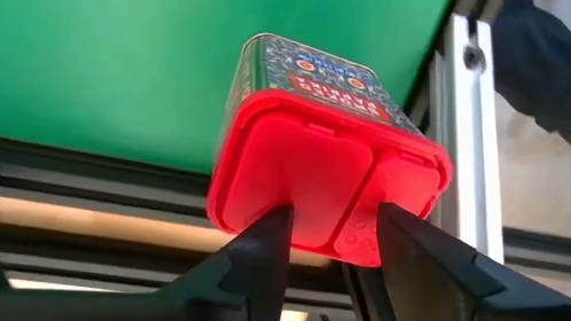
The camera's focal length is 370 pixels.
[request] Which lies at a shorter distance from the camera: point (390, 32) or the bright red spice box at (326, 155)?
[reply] The bright red spice box at (326, 155).
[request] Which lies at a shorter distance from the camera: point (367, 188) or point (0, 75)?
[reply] Point (367, 188).
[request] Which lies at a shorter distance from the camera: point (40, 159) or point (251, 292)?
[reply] Point (251, 292).
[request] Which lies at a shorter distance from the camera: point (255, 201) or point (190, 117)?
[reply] Point (255, 201).
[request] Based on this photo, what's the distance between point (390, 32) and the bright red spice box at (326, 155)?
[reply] Around 3.7 in.
